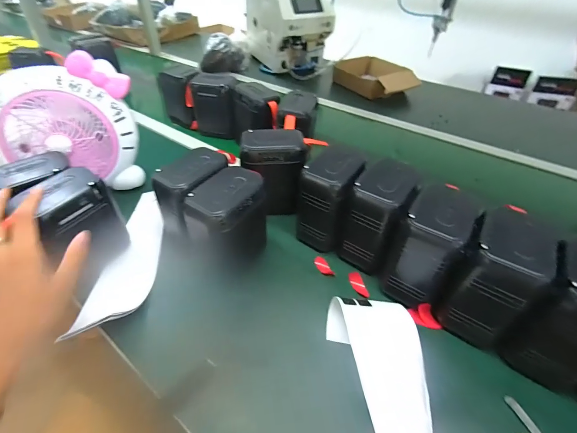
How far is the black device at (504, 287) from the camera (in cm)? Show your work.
Opposite edges: (539, 219), (463, 340)
Physical size ≈ 18.6 cm
Apparent size = √((539 - 463)² + (340 - 219)²) = 143 px
Focal length ≈ 300 px
Depth = focal length · physical size / apparent size = 300 · 18.6 / 143 = 39.0 cm
